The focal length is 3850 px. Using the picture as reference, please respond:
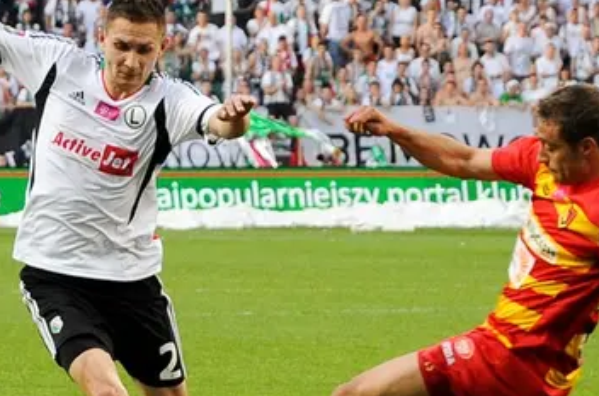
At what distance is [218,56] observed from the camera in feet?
232

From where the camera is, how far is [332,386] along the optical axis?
84.0 ft

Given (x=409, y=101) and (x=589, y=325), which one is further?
(x=409, y=101)

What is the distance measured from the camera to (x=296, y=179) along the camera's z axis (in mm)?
63016

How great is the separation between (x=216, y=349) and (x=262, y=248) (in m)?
22.9

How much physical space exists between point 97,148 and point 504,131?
163 ft

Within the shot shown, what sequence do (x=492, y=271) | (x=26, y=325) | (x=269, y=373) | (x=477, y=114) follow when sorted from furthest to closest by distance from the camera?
(x=477, y=114)
(x=492, y=271)
(x=26, y=325)
(x=269, y=373)

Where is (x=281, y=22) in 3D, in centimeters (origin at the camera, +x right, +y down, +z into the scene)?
(-34, -332, 7307)

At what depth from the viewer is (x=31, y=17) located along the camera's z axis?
243 feet

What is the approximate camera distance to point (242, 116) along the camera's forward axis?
1469 centimetres

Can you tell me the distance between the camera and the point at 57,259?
15077 mm

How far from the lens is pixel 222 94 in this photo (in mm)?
69680

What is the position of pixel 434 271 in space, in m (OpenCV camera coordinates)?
(1.60, 0.87, 45.70)

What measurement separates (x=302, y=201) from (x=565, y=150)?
50301 mm

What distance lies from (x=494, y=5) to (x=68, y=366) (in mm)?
60254

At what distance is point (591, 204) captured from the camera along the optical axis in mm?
13017

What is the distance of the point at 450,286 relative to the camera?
4135 cm

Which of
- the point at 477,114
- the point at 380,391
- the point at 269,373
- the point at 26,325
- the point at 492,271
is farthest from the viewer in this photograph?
the point at 477,114

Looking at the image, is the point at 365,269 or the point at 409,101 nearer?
the point at 365,269

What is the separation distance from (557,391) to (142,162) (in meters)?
2.70

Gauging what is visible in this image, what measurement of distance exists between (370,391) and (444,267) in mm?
33541

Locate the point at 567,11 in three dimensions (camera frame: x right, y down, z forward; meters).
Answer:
(5.17, -3.61, 74.34)

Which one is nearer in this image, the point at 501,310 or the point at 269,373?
the point at 501,310
